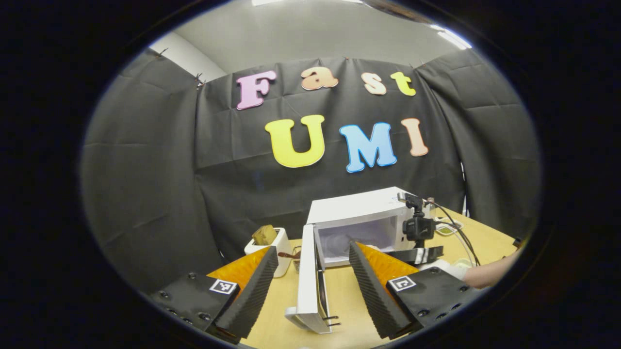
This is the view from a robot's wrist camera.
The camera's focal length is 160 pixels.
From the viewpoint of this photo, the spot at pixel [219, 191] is 79.1 cm away.
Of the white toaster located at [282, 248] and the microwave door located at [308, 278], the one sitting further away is the white toaster.
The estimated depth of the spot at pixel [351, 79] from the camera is 89.7 cm.
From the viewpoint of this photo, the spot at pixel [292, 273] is 54.5 cm away.
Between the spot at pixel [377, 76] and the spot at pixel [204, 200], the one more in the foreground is the spot at pixel [204, 200].
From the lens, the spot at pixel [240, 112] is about 84.8 cm away.
